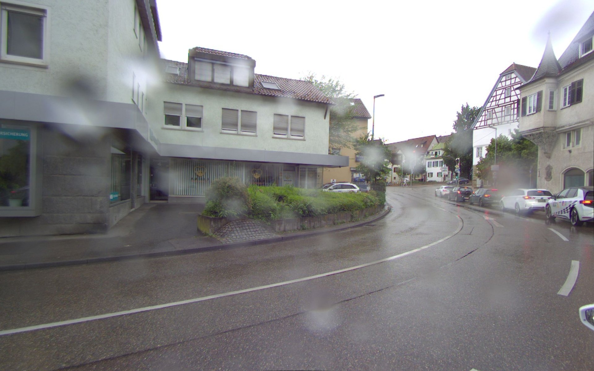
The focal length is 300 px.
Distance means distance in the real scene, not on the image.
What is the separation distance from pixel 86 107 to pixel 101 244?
3478 mm

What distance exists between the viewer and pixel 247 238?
9.18 meters

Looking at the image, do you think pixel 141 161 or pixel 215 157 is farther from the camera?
pixel 215 157

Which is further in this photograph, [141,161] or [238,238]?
[141,161]

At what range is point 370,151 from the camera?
1948 centimetres

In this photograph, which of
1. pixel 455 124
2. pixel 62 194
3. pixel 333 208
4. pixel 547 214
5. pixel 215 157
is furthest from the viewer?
pixel 455 124

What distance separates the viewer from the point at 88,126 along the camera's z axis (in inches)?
336

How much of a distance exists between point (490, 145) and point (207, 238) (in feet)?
147

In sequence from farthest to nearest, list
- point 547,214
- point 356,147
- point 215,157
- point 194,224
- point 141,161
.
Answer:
point 356,147 > point 215,157 > point 141,161 > point 547,214 > point 194,224

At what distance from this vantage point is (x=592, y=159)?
19.1 metres

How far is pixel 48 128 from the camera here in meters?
8.17

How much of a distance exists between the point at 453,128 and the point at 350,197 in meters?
71.3

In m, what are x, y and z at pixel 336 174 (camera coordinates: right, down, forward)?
(4.21, -1.44, 34.16)

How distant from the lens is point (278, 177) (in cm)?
2039

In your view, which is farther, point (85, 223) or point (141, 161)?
point (141, 161)

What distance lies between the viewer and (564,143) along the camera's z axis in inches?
864

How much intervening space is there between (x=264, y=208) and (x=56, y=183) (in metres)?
5.85

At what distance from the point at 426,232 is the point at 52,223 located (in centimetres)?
1117

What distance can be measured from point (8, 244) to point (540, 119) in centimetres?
2908

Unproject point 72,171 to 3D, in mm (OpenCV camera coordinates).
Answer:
(-6271, -427, 8415)

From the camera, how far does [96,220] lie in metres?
8.67

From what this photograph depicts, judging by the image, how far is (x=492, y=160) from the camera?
123ft

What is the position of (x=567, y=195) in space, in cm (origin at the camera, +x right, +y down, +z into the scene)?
(1126, 30, 1279)
